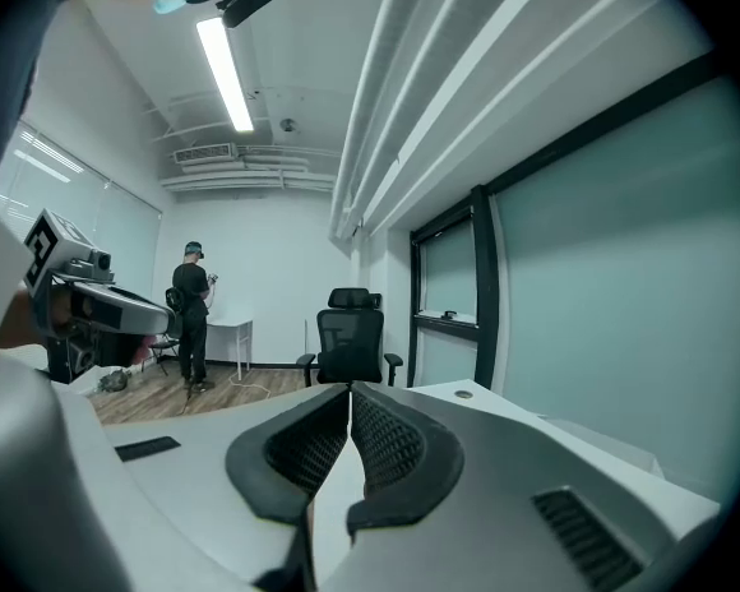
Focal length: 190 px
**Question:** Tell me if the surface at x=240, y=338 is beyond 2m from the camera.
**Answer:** yep

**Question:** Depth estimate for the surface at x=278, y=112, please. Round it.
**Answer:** 1.6m

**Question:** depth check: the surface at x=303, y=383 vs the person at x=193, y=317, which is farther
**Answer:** the surface at x=303, y=383

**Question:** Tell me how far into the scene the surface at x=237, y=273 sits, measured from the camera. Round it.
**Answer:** 2.4m

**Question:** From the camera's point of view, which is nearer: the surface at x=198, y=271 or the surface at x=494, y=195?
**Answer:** the surface at x=494, y=195

